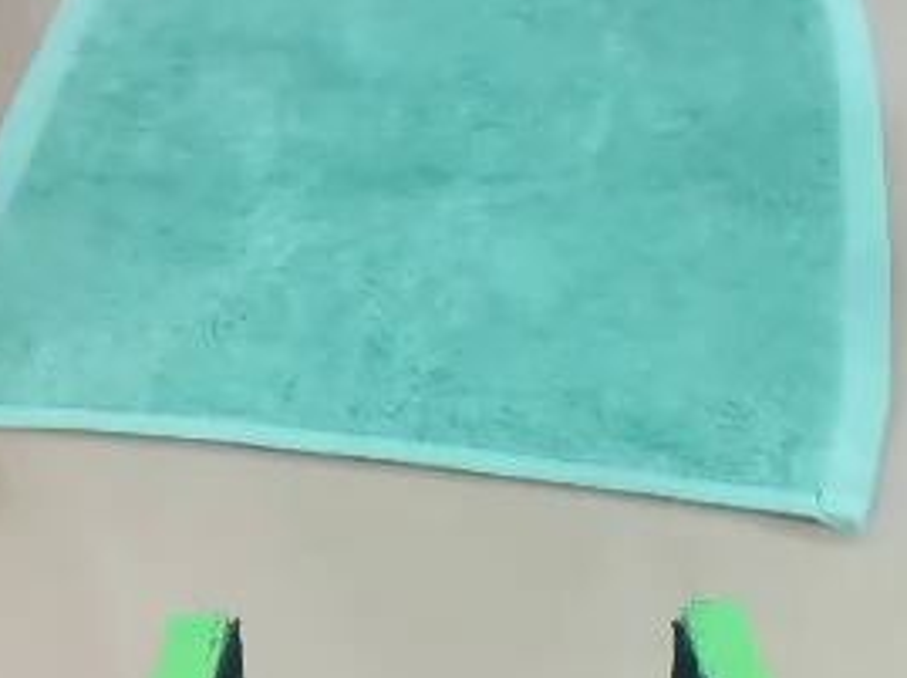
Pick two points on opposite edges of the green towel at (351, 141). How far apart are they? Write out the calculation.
Physical span ≈ 35.2 cm
Opposite edges: (14, 102), (885, 204)
Apparent span = √((885 − 14)² + (204 − 102)²) = 877 px
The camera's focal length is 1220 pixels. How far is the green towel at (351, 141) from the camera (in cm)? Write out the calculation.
Distance from the camera = focal length × physical span ÷ apparent span = 1220 × 35.2 ÷ 877 = 49.0 cm
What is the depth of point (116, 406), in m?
0.403
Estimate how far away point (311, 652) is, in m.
0.362
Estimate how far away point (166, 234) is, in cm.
44.0
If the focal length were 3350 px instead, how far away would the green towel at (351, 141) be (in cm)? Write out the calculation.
Distance from the camera = focal length × physical span ÷ apparent span = 3350 × 35.2 ÷ 877 = 134.5 cm
